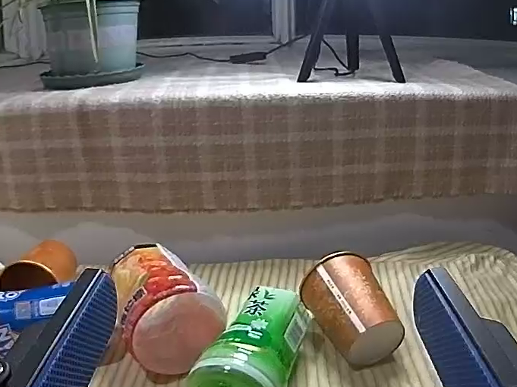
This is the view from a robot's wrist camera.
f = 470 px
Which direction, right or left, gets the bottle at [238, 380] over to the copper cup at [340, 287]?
right
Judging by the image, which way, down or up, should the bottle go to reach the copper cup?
up
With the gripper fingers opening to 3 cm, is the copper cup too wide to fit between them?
yes
